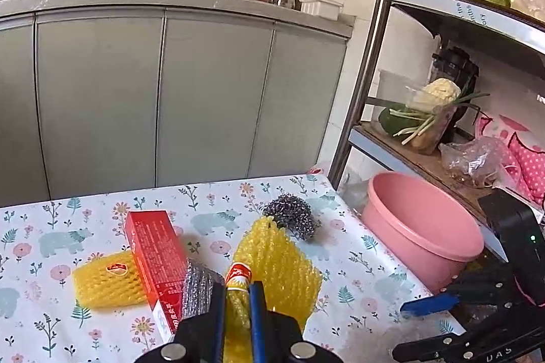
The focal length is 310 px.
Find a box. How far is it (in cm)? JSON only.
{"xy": [157, 250], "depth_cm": 27.5}
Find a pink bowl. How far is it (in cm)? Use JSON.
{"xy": [436, 216], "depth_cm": 51.4}
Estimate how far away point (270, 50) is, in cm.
101.4
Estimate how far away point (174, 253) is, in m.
0.280
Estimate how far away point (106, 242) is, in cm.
32.3
